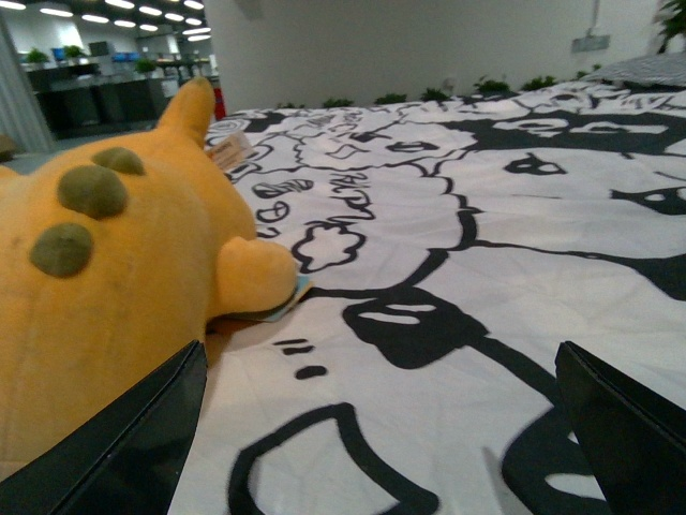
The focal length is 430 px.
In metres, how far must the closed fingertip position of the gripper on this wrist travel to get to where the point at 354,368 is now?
0.12

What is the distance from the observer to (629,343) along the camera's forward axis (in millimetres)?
208

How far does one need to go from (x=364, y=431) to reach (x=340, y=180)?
435 mm

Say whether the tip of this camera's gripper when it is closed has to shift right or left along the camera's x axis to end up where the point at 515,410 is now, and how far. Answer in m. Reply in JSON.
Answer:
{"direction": "right", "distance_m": 0.065}

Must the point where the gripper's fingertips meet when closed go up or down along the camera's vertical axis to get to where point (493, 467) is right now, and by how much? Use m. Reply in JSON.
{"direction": "down", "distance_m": 0.055}

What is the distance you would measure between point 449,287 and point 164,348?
7.11 inches

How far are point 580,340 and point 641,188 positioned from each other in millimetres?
267

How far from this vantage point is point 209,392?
0.698 feet

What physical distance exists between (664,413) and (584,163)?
481 millimetres

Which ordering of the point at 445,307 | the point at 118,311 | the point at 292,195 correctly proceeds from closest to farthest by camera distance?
the point at 118,311 < the point at 445,307 < the point at 292,195

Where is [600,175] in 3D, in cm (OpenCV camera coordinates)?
(26.8, -9.0, 43.9)

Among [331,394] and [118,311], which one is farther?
[331,394]

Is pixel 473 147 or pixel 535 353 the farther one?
pixel 473 147

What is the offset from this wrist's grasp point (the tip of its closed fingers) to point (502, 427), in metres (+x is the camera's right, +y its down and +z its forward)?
(0.057, 0.045, 0.073)

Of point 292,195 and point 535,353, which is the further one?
point 292,195

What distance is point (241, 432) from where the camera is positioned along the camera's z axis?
0.18 metres

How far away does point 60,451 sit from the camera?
65 millimetres

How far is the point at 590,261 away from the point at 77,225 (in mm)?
296

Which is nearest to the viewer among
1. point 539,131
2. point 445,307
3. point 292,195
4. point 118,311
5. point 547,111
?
point 118,311

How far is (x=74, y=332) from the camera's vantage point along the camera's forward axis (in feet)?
0.46

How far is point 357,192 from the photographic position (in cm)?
51.1

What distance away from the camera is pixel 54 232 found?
0.14m

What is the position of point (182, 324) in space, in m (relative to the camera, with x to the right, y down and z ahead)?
(-0.068, 0.027, 0.181)

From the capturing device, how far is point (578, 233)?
32.9cm

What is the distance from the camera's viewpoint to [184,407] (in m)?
0.09

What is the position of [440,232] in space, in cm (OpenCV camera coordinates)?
(8.1, -2.5, 35.7)

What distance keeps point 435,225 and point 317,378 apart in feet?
0.67
